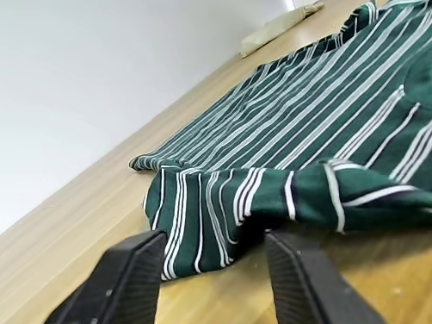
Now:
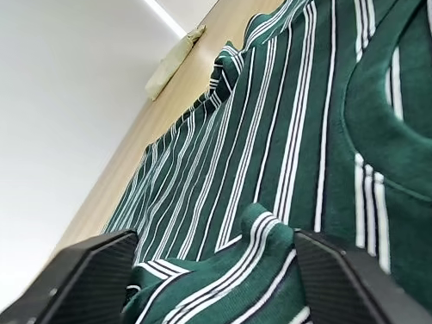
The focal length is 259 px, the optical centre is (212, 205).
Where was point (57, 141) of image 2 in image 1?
[139, 59]
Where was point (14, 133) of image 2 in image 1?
[107, 35]
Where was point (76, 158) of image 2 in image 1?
[149, 82]
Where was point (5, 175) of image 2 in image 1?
[87, 68]
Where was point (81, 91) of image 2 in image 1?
[177, 23]
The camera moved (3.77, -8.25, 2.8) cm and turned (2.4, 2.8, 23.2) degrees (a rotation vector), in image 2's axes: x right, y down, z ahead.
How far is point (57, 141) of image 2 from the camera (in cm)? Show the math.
In image 1: (139, 59)
Lens distortion: small
Without the rotation = (139, 59) rotated by (-2.4, -2.8, -23.2) degrees = (77, 113)
Shift in y = 113 - 141 = -28 px
Pixels from centre = 113 - 205 = -92 px
Depth = (focal length * move down - pixels from centre * move ahead) / shift = (259 * (-8.25) - (-92) * 2.8) / (-28) = (-2136.75 - (-257.6)) / (-28) = -1879.15 / (-28) = 67.1 cm
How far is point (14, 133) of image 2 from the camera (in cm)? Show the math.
In image 1: (107, 35)
Lens distortion: small
Without the rotation = (107, 35) rotated by (-2.4, -2.8, -23.2) degrees = (38, 103)
Shift in y = 103 - 133 = -30 px
Pixels from centre = 103 - 205 = -102 px
Depth = (focal length * move down - pixels from centre * move ahead) / shift = (259 * (-8.25) - (-102) * 2.8) / (-30) = (-2136.75 - (-285.6)) / (-30) = -1851.15 / (-30) = 61.7 cm
